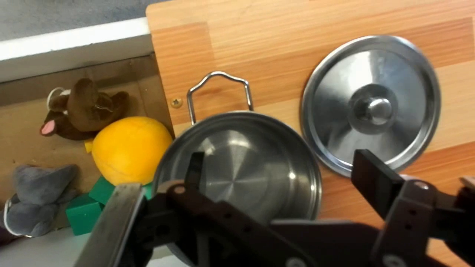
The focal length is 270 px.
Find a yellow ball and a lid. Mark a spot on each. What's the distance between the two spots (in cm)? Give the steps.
Yellow ball: at (131, 143), depth ≈ 22.8 cm
Lid: at (370, 110), depth ≈ 20.4 cm
Offset across the image ≈ 19.0 cm
Depth offset = 22.8 - 20.4 = 2.4 cm
Straight-line distance = sqrt(offset across the image^2 + depth offset^2) = sqrt(19.0^2 + 2.4^2) = 19.2 cm
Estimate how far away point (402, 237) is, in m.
0.078
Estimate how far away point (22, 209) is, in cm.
24.9
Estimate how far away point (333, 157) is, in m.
0.205
